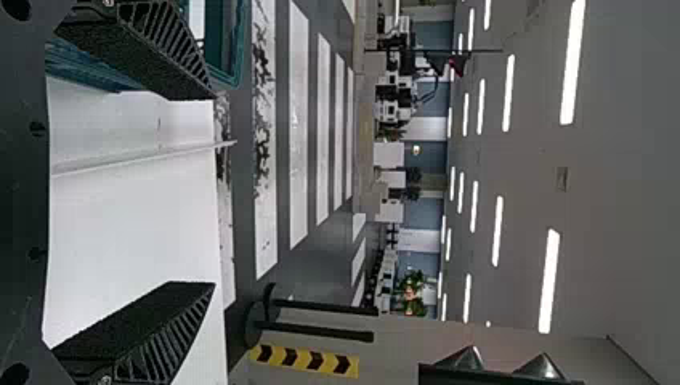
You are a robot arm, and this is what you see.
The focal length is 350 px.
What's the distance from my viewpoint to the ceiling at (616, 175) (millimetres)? 2758 mm from the camera.
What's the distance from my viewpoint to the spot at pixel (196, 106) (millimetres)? 560 mm from the camera.
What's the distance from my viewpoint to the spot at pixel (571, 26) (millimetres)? 3594 mm from the camera.
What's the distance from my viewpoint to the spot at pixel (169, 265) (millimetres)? 510 mm from the camera.
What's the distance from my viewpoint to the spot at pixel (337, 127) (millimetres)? 5070 mm from the camera.
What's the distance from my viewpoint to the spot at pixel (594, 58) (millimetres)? 3173 mm from the camera.
